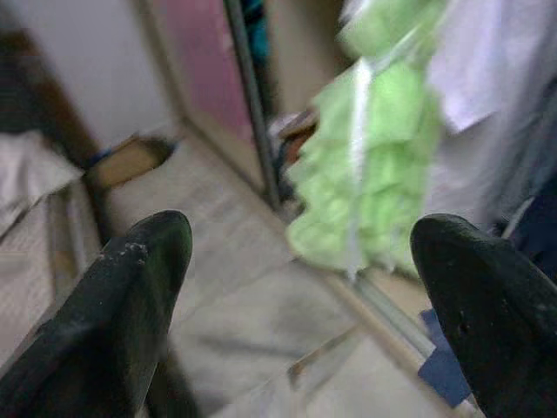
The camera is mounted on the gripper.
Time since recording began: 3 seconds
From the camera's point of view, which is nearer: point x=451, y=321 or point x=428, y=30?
point x=451, y=321
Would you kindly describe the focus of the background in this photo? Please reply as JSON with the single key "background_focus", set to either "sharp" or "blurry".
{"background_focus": "blurry"}
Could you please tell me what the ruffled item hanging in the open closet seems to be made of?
Fabric
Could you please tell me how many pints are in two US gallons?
16 pints
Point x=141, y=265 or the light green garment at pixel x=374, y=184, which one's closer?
point x=141, y=265
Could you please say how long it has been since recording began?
3 seconds
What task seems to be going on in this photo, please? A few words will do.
Possibly handling clothes at a wardrobe
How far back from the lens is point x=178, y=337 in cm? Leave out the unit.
91.4
